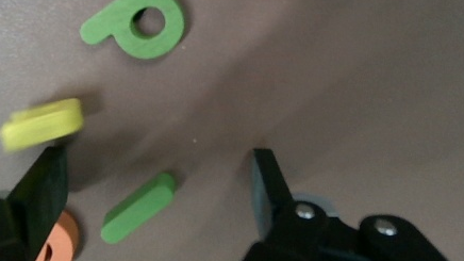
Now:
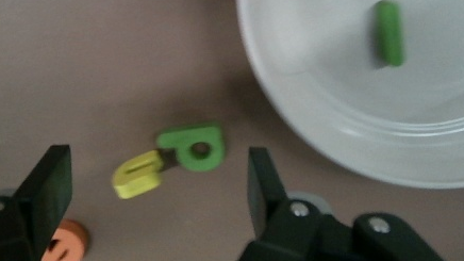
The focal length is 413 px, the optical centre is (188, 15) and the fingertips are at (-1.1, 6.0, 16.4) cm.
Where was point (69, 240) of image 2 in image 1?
[55, 236]
